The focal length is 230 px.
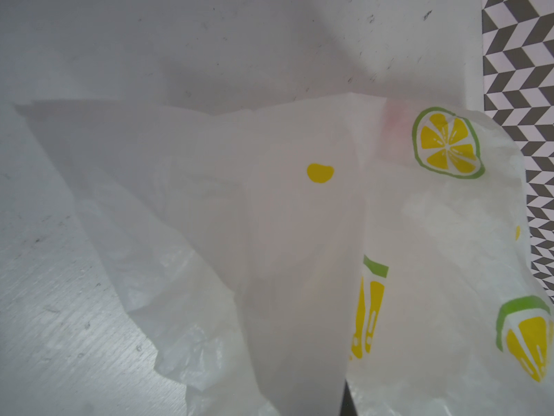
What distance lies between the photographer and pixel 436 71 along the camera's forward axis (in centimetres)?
24.2

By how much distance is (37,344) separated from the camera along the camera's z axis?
14.1cm

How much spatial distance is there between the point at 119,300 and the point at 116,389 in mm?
60

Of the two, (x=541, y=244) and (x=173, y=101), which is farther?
(x=541, y=244)

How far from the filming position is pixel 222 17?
0.145m

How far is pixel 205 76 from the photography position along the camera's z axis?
0.147 metres

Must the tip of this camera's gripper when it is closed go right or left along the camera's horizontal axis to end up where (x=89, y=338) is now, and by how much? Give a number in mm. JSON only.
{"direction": "left", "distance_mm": 121}

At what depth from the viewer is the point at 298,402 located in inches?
2.38

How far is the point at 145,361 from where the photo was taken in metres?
0.167

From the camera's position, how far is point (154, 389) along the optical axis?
0.174 m

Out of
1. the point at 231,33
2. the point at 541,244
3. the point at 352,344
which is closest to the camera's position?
the point at 352,344

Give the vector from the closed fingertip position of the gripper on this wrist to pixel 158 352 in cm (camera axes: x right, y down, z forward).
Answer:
(-9.4, 3.6, 8.0)

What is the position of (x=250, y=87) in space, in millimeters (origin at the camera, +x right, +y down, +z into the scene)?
(-15, -72, 159)

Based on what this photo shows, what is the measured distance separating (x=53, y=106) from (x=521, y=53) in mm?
436

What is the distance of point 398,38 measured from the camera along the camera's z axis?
8.10 inches

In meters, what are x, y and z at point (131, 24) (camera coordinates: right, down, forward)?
(-0.067, -0.081, 0.130)

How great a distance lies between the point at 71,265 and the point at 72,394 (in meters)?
0.077

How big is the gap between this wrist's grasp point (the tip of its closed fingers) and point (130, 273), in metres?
0.118

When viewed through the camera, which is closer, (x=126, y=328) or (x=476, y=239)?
(x=476, y=239)

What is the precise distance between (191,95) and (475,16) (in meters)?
0.333

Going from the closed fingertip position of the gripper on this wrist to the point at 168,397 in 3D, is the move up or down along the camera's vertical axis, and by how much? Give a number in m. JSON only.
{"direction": "down", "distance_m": 0.075}

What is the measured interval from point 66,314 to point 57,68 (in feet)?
0.374

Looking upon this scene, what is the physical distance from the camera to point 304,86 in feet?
0.575

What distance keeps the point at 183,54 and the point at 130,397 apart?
0.205 metres

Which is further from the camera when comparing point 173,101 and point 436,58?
point 436,58

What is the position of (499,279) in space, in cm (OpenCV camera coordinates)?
(13.2, 3.9, 11.7)

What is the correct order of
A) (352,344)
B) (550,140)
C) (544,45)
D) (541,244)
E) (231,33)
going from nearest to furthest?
(352,344)
(231,33)
(544,45)
(550,140)
(541,244)
